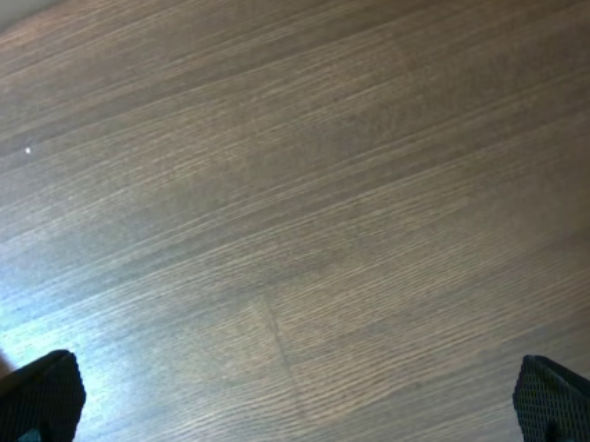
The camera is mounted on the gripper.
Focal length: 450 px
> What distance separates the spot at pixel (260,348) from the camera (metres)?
Approx. 0.329 metres.
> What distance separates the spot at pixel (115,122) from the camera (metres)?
Approx. 0.353 metres.
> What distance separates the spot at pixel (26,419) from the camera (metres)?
Approx. 0.078 metres.
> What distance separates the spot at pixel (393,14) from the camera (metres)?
Approx. 0.343 metres.
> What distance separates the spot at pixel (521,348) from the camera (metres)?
Approx. 0.314 metres.
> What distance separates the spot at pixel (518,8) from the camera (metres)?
Approx. 0.336 metres.
